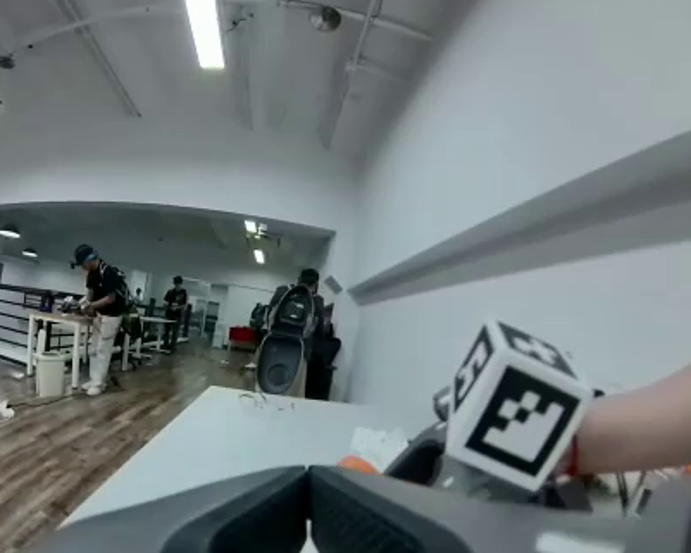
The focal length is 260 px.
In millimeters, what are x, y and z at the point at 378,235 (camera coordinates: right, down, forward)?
(242, -306, 1977)

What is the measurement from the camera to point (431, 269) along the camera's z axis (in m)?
1.497

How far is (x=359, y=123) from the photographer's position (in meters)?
2.474

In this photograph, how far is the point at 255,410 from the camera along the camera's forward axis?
57.5 cm

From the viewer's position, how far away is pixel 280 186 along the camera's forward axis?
2.545 m

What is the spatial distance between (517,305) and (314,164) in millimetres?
2374

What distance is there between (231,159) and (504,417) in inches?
114.21

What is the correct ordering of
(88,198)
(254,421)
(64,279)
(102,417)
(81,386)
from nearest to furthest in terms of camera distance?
(254,421), (102,417), (81,386), (88,198), (64,279)

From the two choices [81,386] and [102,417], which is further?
[81,386]

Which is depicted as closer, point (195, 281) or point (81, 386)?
point (81, 386)

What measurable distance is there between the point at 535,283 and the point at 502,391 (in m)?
0.958

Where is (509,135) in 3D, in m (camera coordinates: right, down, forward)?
(0.621, -0.549, 0.914)

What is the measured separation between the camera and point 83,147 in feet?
6.407

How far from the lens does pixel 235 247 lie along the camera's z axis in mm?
4142

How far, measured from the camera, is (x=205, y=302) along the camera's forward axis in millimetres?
3957

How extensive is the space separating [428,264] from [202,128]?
2.581m

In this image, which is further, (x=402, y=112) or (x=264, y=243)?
(x=264, y=243)

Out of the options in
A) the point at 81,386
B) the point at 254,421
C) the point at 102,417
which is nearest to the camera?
the point at 254,421

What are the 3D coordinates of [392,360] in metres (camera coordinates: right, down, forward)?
(0.310, 0.530, 1.621)

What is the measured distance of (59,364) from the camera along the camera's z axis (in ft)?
4.042

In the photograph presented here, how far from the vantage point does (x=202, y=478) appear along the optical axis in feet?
0.844

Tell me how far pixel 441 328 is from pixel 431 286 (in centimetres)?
26.5

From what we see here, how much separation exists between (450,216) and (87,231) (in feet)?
17.811
